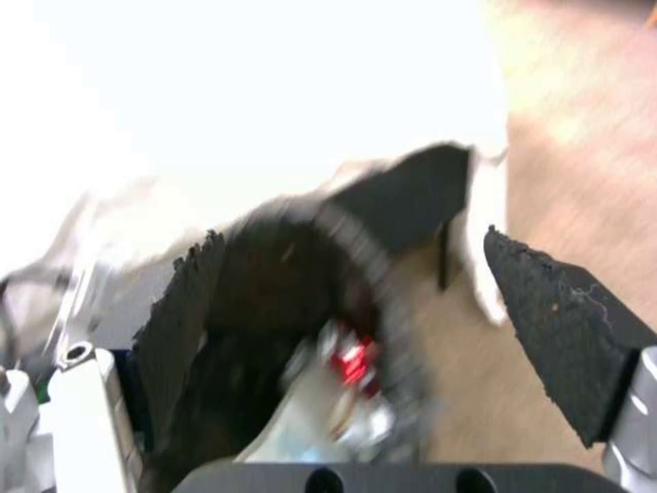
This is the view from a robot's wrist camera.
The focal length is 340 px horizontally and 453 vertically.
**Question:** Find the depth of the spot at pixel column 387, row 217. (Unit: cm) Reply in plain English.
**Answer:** 64.7 cm, roughly.

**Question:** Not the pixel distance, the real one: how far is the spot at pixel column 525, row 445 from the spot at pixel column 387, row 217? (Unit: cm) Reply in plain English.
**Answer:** They're about 41.1 cm apart.

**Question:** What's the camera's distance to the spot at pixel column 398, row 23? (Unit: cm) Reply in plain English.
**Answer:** Approximately 51.5 cm.

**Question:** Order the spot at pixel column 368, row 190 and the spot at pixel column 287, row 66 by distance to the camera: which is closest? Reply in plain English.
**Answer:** That would be the spot at pixel column 287, row 66.

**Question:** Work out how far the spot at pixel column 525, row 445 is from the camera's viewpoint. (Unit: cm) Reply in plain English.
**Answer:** 62.0 cm, roughly.

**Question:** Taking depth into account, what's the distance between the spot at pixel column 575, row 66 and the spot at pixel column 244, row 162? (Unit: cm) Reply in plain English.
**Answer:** It comes to 157.0 cm.

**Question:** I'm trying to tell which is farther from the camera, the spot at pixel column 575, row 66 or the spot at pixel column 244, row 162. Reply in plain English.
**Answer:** The spot at pixel column 575, row 66 is the farther one.

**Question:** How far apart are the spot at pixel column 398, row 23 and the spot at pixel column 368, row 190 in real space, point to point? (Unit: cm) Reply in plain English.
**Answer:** Somewhere around 20.3 cm.

